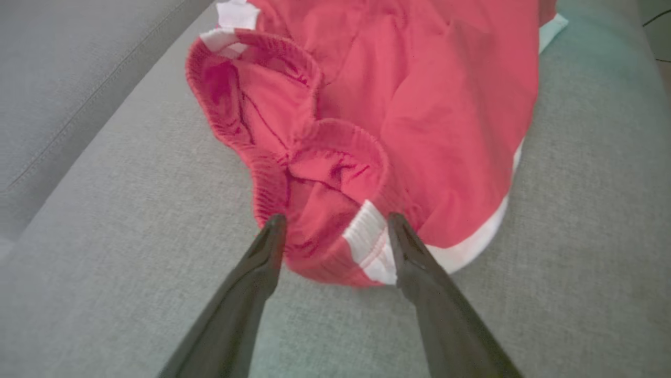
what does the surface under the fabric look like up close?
it's a plain grey upholstery with a fine woven look.
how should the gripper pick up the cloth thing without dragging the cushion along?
pinch a loose edge and lift gently
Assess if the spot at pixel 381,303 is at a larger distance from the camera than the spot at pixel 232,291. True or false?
true
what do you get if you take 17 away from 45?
taking 17 away from 45 leaves 28.
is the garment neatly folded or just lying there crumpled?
crumpled
